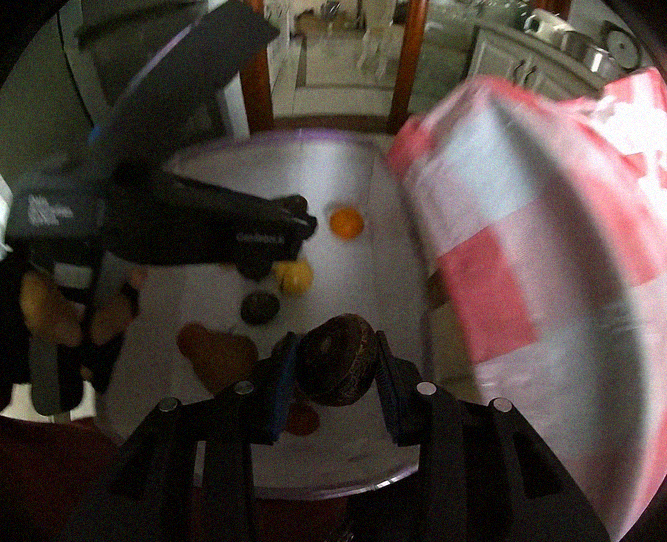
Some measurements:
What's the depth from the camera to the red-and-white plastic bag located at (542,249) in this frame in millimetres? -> approx. 80 millimeters
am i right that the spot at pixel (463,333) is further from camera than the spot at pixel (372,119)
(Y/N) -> N
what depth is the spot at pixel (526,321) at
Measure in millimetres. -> approx. 83 millimeters
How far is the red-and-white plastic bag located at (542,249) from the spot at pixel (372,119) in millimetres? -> approx. 1554 millimeters
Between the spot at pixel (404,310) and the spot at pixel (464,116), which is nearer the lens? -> the spot at pixel (464,116)
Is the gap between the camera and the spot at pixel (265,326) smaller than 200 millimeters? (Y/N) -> N
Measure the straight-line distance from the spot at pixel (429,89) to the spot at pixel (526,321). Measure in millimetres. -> approx. 1506 millimeters
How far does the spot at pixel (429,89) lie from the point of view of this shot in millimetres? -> approx. 1068 millimeters
